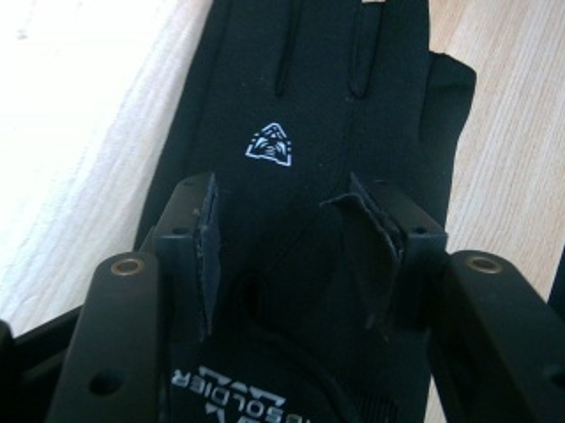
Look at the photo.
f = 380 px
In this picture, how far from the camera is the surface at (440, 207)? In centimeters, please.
13.9 cm.
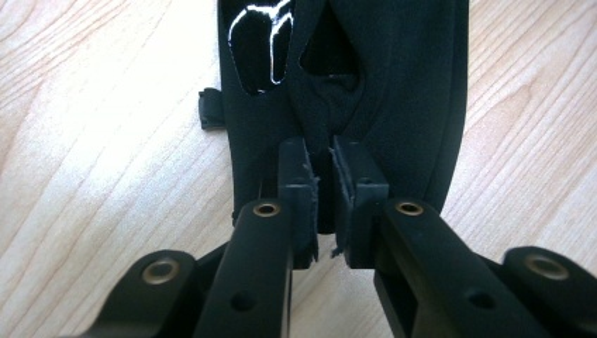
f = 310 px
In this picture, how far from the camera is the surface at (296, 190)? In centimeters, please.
7.5 cm.
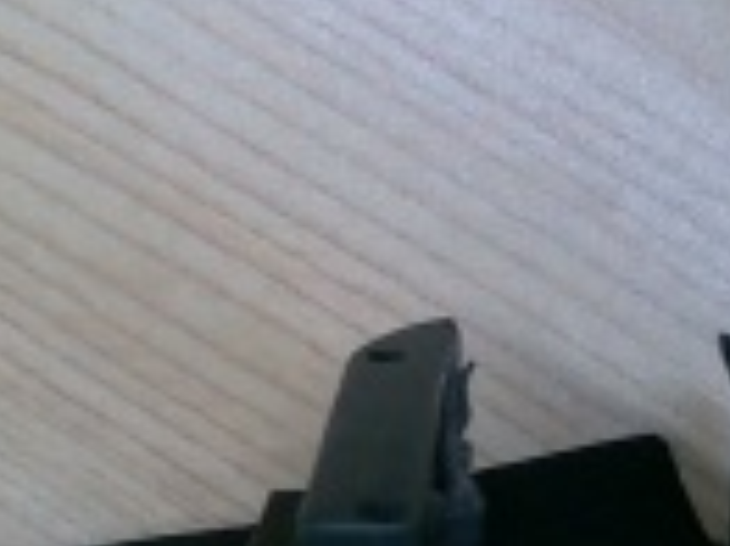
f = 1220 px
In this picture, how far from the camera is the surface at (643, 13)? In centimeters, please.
12.3 cm.
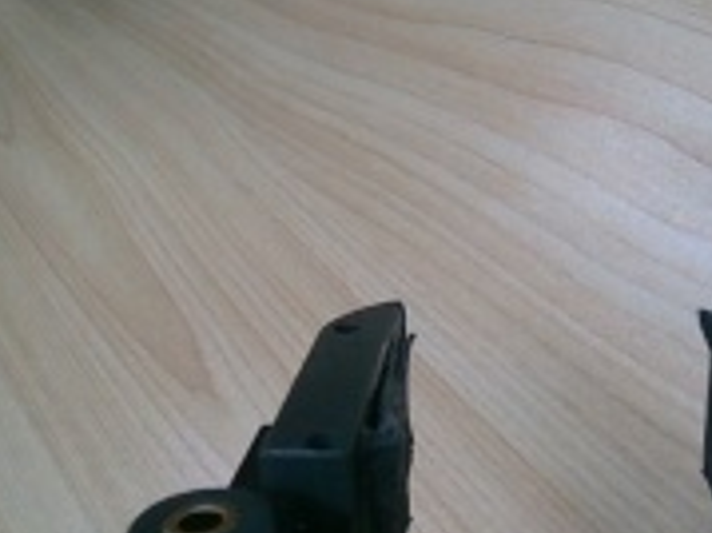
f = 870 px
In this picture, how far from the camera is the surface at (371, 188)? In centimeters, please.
21.2 cm.
